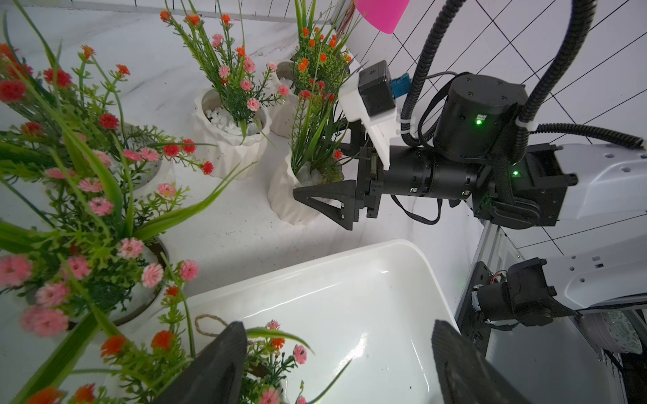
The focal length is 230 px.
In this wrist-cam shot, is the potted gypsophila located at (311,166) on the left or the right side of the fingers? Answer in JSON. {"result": "left"}
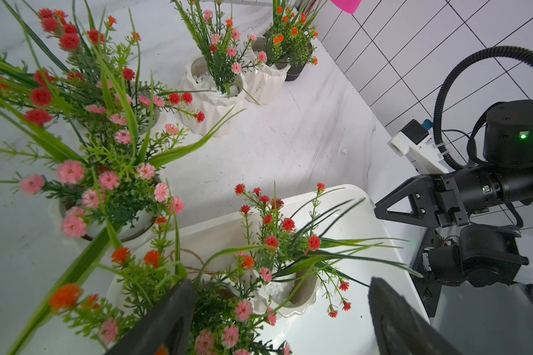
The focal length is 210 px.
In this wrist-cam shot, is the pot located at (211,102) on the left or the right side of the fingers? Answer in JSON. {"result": "left"}
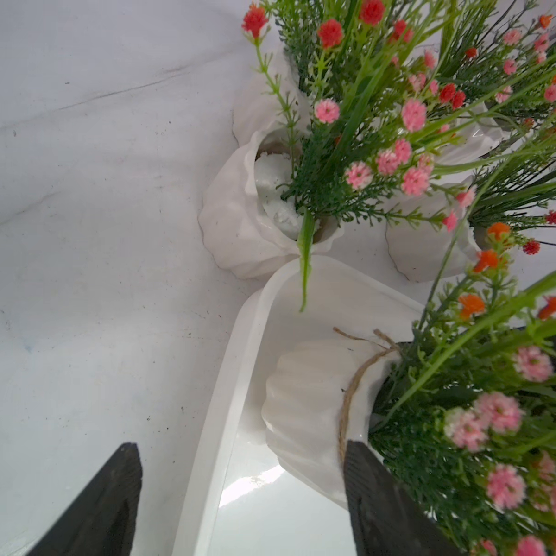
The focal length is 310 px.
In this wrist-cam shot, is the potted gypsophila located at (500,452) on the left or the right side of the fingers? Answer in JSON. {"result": "right"}
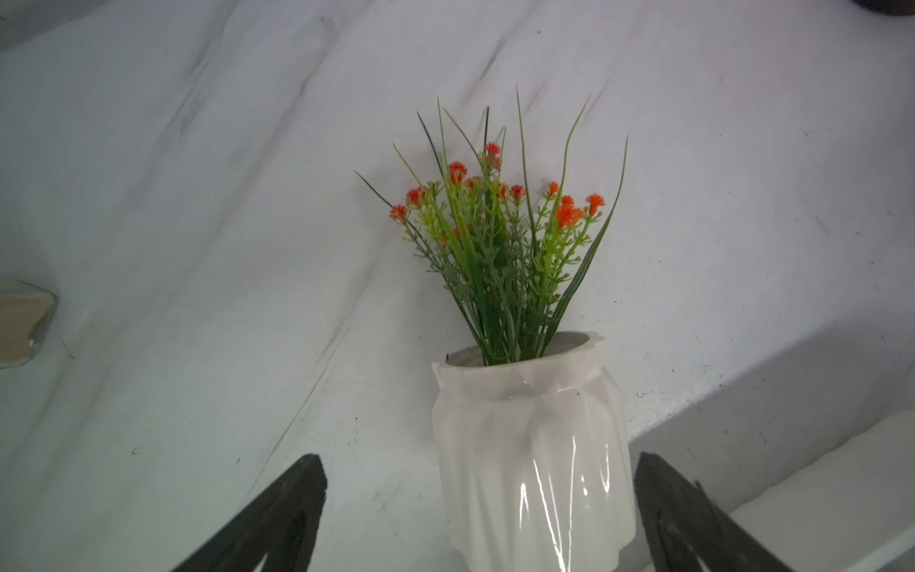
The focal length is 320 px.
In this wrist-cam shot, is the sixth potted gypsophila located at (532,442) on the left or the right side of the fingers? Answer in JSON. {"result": "right"}
